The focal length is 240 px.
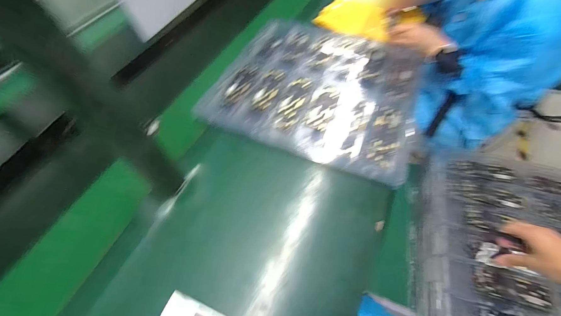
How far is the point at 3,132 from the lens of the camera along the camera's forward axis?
1.878 ft

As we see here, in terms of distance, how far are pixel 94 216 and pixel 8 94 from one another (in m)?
0.388

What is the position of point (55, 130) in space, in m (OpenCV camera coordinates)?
(-0.477, -0.058, 0.508)

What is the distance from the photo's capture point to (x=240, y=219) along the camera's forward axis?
1.476 feet

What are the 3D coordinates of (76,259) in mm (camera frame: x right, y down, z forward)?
(-397, 197, 465)

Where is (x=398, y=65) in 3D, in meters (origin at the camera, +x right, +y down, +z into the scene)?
(0.286, -0.224, 0.580)

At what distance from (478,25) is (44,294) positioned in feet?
3.294

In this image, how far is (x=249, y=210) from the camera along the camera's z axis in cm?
45.4

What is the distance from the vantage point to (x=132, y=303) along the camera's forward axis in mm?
359

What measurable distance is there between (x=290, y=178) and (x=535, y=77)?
0.578m

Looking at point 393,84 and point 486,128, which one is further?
point 486,128

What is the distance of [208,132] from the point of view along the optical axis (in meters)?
0.488

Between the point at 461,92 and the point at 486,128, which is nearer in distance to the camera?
the point at 461,92

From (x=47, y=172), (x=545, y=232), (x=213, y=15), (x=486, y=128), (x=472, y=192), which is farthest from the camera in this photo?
(x=213, y=15)

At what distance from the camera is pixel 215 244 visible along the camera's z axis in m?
0.427

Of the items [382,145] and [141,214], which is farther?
[382,145]

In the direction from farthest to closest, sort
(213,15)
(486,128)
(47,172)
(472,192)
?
(213,15), (486,128), (472,192), (47,172)

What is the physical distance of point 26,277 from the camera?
40.7 centimetres

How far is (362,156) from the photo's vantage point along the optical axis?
45.9 centimetres

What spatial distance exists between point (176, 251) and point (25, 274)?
0.858 feet

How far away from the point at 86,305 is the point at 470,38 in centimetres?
87.9

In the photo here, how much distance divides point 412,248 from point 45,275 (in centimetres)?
75.1

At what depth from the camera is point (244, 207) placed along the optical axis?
454 mm
